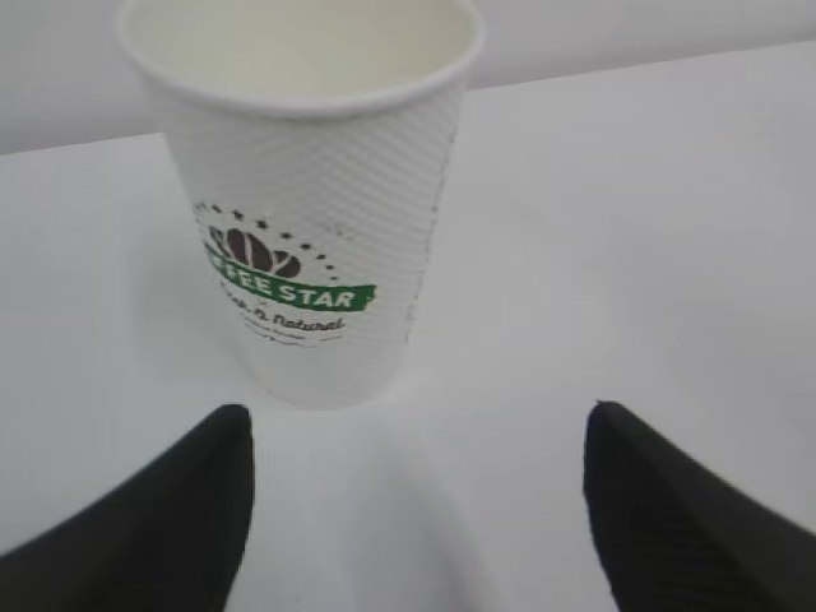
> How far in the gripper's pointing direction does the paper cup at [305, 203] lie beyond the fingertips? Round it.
about 0.03 metres
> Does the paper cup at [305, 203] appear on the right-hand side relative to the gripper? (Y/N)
N
